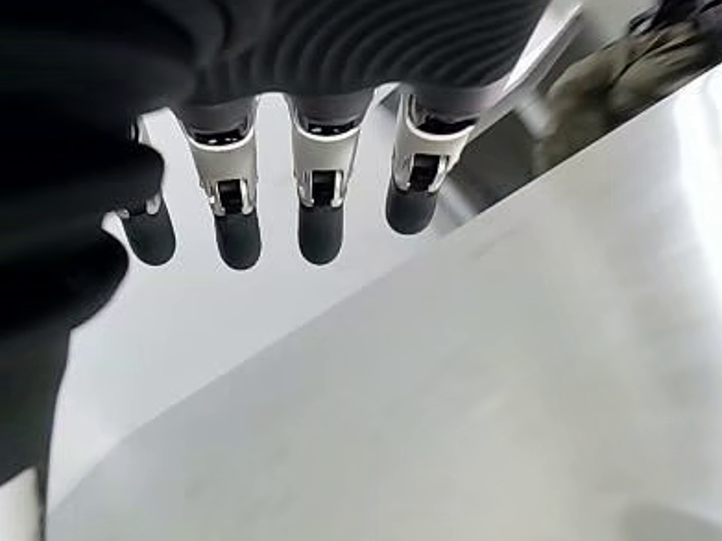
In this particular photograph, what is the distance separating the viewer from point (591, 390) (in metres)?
0.207

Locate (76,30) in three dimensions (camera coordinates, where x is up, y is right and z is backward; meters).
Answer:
(0.019, -0.022, -0.045)

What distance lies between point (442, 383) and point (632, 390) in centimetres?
10.3

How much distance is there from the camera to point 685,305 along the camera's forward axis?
21.4cm

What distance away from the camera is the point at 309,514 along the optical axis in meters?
0.266

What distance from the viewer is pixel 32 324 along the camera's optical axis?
5.3 cm

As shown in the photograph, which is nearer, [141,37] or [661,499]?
[141,37]

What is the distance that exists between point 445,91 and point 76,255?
78 millimetres

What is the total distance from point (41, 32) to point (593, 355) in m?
0.215

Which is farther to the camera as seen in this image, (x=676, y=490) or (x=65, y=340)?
(x=676, y=490)

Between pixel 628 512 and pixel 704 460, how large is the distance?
2.2cm

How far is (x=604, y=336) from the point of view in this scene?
229mm

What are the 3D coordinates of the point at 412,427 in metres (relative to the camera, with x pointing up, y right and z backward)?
(-0.073, 0.023, -0.269)

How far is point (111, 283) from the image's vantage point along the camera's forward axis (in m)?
0.062

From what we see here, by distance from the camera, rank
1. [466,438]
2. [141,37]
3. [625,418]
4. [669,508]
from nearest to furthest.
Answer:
[141,37], [669,508], [625,418], [466,438]

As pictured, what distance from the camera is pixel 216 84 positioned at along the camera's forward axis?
85 mm

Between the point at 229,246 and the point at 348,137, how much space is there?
2.06 inches

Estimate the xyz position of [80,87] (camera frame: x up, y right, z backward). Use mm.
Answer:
(16, -24, -49)

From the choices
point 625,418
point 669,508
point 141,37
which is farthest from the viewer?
point 625,418

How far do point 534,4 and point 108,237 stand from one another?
0.064 m

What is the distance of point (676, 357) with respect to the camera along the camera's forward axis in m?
0.195

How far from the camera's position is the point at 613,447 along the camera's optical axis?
17.9cm

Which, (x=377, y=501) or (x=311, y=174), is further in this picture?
(x=377, y=501)
